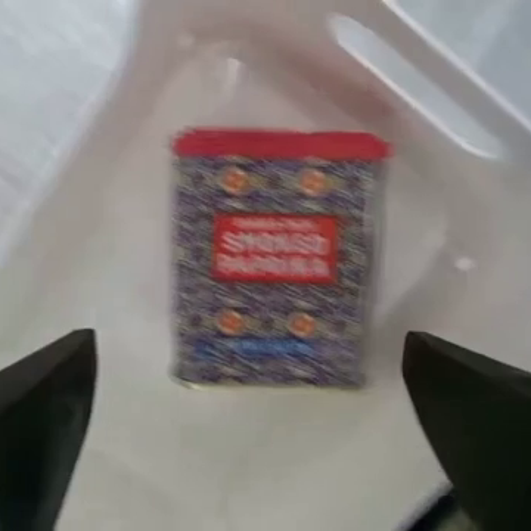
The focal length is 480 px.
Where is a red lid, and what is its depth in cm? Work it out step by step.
Location: (199, 142)
Endpoints: (176, 141), (390, 147)
Size in pixels = √((390 - 176)² + (147 - 141)²) = 214 px
Actual size ≈ 6.1 cm
Depth = focal length × actual size / size in pixels = 480 × 6.1 / 214 = 13.7 cm
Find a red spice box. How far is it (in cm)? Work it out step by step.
Location: (276, 186)
Endpoints: (276, 385), (282, 132)
Size in pixels = √((282 - 276)² + (385 - 132)²) = 253 px
Actual size ≈ 7.8 cm
Depth = focal length × actual size / size in pixels = 480 × 7.8 / 253 = 14.8 cm
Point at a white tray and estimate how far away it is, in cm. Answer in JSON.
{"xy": [515, 252], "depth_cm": 18.8}
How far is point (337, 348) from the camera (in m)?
0.15
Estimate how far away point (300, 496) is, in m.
0.22
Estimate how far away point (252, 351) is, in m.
0.15
